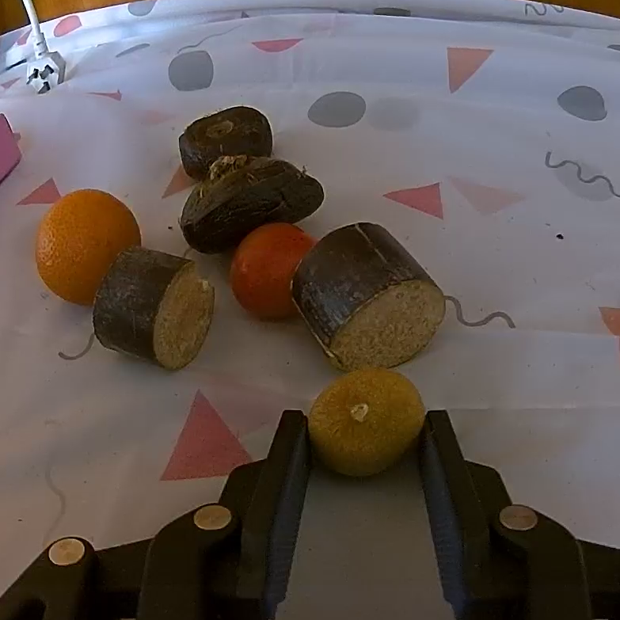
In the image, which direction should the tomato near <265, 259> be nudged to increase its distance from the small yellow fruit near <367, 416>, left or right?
Left.
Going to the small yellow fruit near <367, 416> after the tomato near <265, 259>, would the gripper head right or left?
Right.
